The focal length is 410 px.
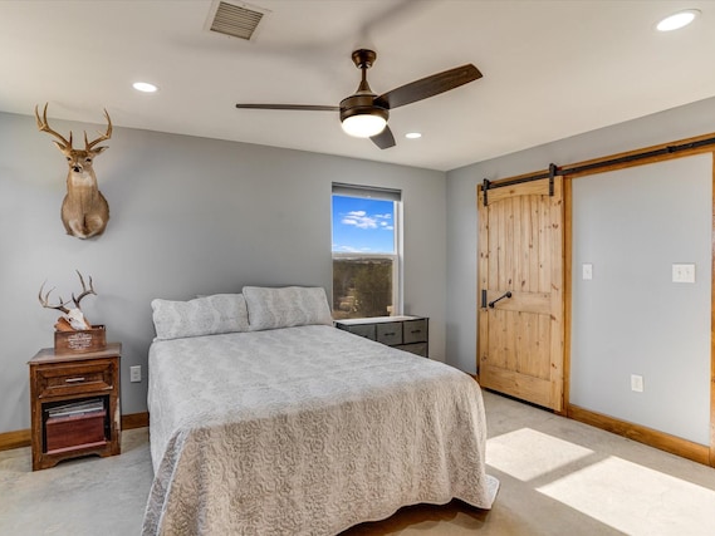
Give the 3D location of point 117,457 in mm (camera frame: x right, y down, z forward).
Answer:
(-1651, 1304, 2806)

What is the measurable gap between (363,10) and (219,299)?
7.90 feet

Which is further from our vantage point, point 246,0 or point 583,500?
point 583,500

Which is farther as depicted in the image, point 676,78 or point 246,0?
point 676,78

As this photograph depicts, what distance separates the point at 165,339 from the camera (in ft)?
9.98

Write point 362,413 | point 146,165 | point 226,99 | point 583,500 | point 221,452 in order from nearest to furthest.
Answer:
point 221,452 → point 362,413 → point 583,500 → point 226,99 → point 146,165

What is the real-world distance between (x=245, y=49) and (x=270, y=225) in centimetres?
195

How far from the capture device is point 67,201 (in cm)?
306

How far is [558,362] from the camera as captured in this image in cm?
374

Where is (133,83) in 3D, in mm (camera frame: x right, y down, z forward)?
(-1381, -1140, 2519)

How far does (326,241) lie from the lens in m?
4.21

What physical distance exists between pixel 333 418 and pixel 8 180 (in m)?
3.02

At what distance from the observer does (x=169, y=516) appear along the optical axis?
149 cm

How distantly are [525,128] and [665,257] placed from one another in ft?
4.71

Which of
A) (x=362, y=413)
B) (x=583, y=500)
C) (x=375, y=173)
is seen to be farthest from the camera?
(x=375, y=173)

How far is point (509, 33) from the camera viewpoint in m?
2.01

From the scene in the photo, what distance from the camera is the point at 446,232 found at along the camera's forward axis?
197 inches

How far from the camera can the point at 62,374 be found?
268 cm

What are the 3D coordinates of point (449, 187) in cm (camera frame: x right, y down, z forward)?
(110, -97, 499)

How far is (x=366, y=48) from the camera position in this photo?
2120 mm

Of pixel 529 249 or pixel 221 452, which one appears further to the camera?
pixel 529 249

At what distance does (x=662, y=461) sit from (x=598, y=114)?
250cm

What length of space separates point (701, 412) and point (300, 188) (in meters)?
3.61
